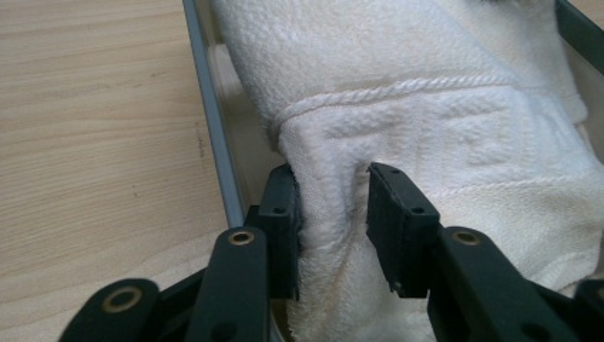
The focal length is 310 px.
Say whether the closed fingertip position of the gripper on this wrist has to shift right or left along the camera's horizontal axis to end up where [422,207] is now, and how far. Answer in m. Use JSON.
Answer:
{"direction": "right", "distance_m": 0.020}

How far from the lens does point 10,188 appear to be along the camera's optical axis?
0.592 feet

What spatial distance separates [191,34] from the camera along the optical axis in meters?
0.113

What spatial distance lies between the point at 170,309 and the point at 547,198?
0.511ft

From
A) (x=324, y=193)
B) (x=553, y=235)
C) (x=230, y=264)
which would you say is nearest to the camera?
(x=230, y=264)

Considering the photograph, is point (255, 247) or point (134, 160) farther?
point (134, 160)

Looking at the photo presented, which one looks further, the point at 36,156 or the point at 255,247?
the point at 36,156

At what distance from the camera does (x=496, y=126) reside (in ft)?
0.433

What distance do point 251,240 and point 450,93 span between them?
102mm

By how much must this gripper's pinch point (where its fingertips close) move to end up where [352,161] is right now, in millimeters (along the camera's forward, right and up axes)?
(3, 9, 11)

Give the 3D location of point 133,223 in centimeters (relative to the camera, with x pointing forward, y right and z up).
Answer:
(17.6, -9.7, -3.0)

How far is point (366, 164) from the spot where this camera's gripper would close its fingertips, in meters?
0.019

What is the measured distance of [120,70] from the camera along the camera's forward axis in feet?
0.763

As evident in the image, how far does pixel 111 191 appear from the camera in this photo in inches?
7.28

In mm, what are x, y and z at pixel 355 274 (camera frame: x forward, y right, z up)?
(97, 17, -32)

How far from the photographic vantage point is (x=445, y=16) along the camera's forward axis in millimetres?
151

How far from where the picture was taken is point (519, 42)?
17.2 cm

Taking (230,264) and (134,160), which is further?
(134,160)

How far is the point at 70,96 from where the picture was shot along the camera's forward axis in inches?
8.54

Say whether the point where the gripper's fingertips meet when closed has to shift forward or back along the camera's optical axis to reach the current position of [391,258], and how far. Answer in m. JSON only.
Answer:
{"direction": "back", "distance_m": 0.032}

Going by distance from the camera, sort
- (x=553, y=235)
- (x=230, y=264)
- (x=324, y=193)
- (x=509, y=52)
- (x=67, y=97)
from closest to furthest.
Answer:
(x=230, y=264) < (x=324, y=193) < (x=553, y=235) < (x=509, y=52) < (x=67, y=97)

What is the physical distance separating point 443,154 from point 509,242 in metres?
0.046

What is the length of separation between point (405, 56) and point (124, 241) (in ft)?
0.562

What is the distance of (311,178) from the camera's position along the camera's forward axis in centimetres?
10.2

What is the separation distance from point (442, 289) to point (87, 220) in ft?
0.613

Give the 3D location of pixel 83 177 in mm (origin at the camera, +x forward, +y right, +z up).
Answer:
(188, -134, -4)

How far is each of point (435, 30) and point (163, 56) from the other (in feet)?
0.661
